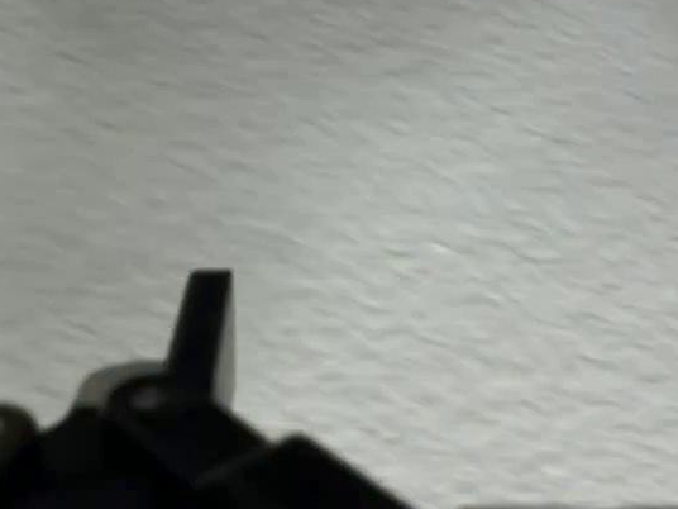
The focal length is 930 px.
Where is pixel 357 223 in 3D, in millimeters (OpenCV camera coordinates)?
(5, -9, 274)

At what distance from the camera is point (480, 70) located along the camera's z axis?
12.39 inches

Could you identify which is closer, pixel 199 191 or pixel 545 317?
pixel 199 191

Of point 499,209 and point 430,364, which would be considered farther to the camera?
point 499,209

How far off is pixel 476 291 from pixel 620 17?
14.0 centimetres

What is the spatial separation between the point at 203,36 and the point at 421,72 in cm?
7.5

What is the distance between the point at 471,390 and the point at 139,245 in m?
0.103

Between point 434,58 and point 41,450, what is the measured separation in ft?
0.745

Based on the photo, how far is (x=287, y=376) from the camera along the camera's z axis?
0.249 m

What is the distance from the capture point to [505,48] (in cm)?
32.3

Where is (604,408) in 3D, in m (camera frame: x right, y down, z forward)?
(0.080, 0.046, 0.287)

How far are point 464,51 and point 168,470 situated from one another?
240 mm

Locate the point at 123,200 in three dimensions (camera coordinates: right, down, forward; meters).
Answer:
(-0.058, -0.015, 0.247)

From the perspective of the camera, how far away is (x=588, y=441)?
0.923 ft

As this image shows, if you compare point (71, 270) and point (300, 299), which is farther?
point (300, 299)

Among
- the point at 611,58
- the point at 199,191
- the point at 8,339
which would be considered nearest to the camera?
the point at 8,339

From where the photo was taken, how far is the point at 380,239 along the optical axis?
27.5cm

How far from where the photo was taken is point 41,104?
246 millimetres

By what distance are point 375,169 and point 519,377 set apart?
0.075m

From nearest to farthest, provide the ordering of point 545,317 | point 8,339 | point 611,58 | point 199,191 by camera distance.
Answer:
point 8,339 → point 199,191 → point 545,317 → point 611,58

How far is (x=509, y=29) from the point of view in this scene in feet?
1.073

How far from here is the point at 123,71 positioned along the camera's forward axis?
0.260 meters

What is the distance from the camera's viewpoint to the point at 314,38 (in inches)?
11.46
